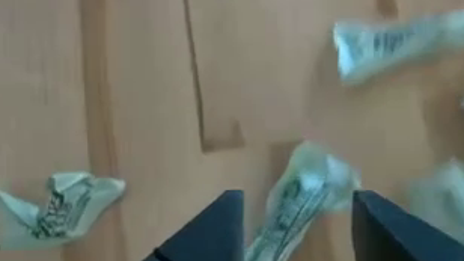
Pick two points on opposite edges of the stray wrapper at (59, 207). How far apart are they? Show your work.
Physical size ≈ 2.6 cm
Edges: (55, 174), (64, 241)
Size in pixels = √((64 − 55)² + (241 − 174)²) = 68 px
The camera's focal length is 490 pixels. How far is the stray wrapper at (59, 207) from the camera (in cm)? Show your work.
Distance from the camera = focal length × physical size / size in pixels = 490 × 2.6 / 68 = 18.7 cm
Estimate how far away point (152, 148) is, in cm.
19.0
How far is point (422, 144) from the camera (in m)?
0.19
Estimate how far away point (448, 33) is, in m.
0.18
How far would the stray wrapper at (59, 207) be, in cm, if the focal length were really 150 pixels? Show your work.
Distance from the camera = focal length × physical size / size in pixels = 150 × 2.6 / 68 = 5.7 cm
